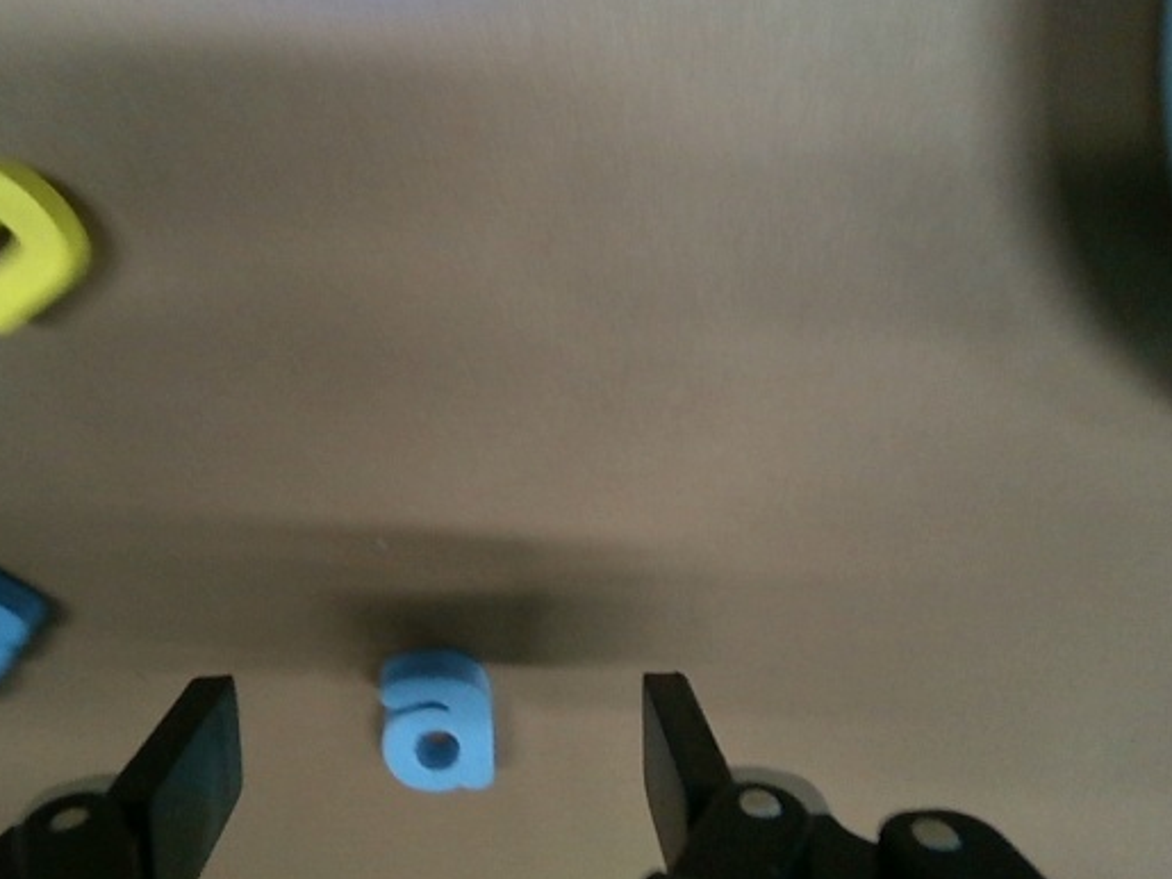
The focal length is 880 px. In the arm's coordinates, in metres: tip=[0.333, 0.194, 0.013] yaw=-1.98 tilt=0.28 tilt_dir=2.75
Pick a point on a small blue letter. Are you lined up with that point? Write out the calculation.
Small blue letter: pixel (438, 718)
Spot straight below the gripper: (445, 629)
Gap right in the image ≈ -0.002 m
Gap up in the image ≈ -0.018 m
Image right, in the arm's axes = (cos(yaw), sin(yaw)) = (cos(-1.98), sin(-1.98)) = (-0.398, -0.917)
Image up, in the arm's axes = (-sin(yaw), cos(yaw)) = (0.917, -0.398)
Move = gap right × image right + gap up × image up = -0.002 × (-0.398, -0.917) + (-0.018) × (0.917, -0.398) = (-0.016, 0.009) m
Target = tip + move = (0.333, 0.194) + (-0.016, 0.009) = (0.317, 0.203) m
Distance to move = √((-0.016)² + 0.009²) = 0.018 m
Lined up (within 0.02 m)? 0.018 < 0.02, so yes
